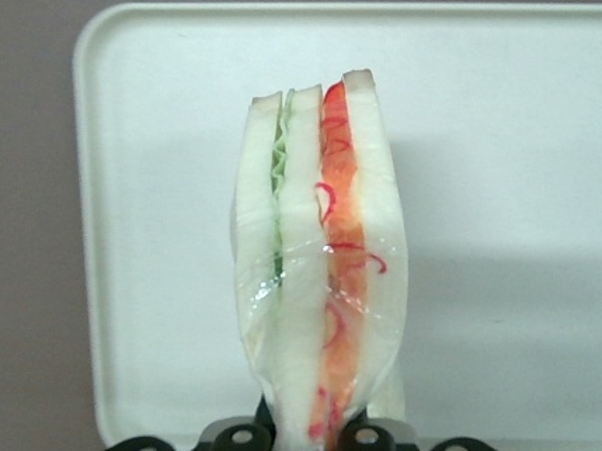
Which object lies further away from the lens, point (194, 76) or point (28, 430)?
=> Point (28, 430)
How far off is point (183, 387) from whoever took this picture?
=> ~33.6 centimetres
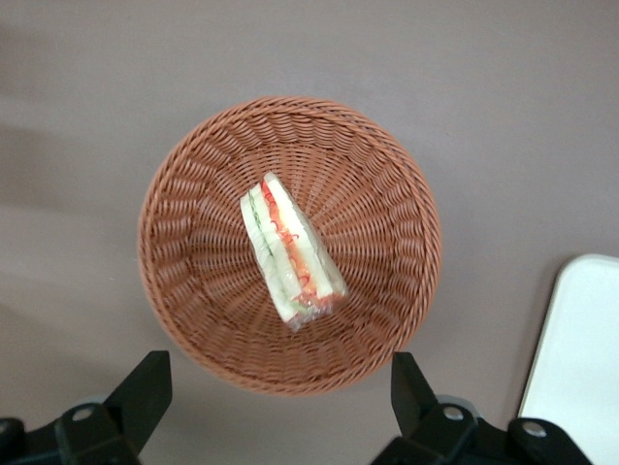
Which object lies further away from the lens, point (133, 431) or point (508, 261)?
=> Point (508, 261)
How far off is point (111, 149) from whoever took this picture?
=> ~40.9 centimetres
